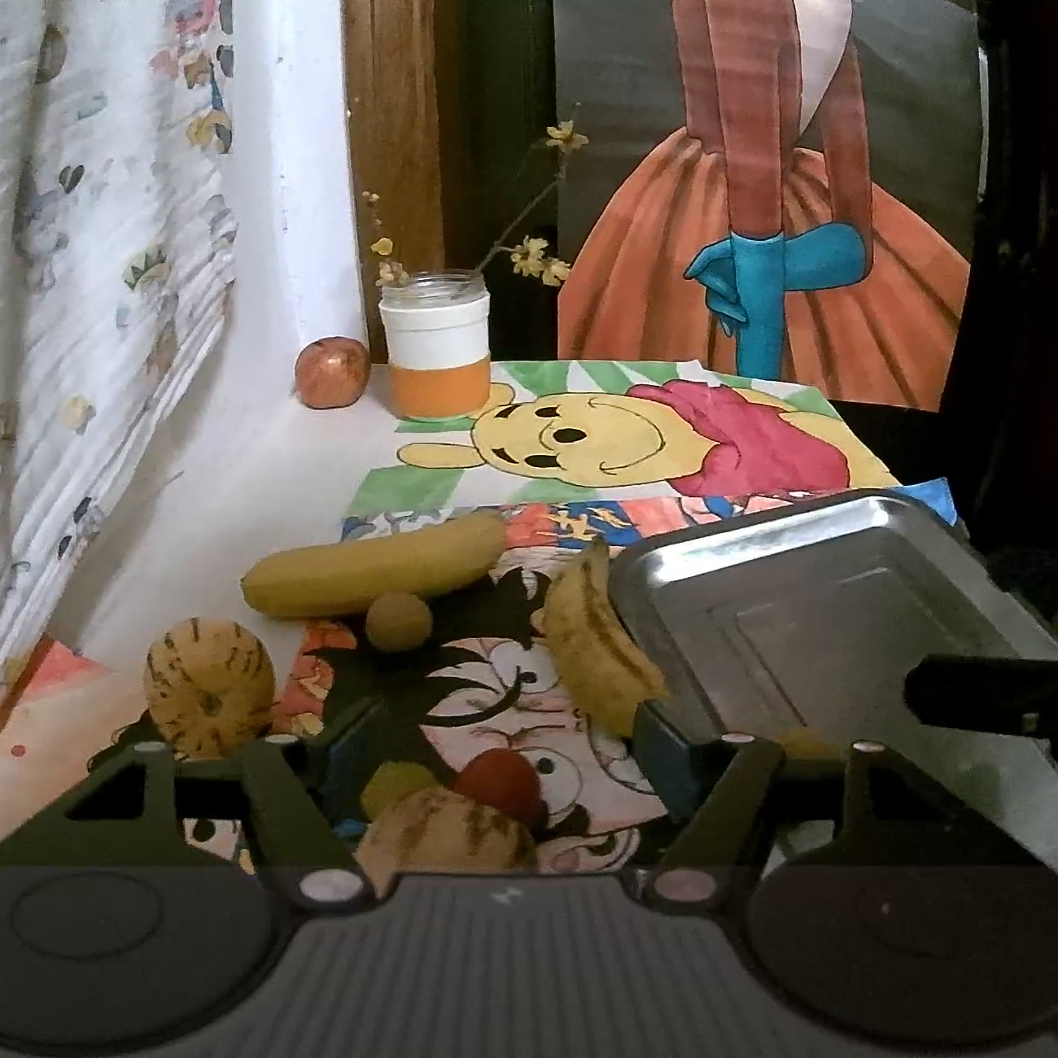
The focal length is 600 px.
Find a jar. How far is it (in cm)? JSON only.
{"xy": [435, 347], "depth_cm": 42.5}
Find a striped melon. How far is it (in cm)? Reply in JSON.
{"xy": [451, 839], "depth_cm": 13.5}
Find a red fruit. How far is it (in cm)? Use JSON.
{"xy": [501, 784], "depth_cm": 18.1}
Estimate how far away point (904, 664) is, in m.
0.23
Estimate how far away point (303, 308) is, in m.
0.52
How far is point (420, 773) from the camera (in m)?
0.19
